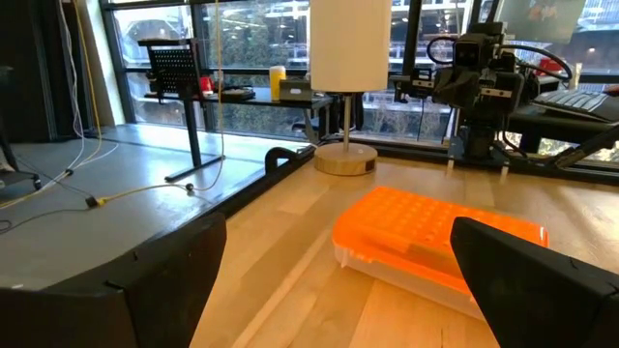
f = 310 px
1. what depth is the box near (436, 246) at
Looks like 31.4cm.
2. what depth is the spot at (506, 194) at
Looks like 56.6cm.
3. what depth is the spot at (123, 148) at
Looks like 369.8cm.
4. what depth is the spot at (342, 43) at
Looks like 57.2cm.
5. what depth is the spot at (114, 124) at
Looks like 457.3cm.
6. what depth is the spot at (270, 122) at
Looks like 374.1cm.
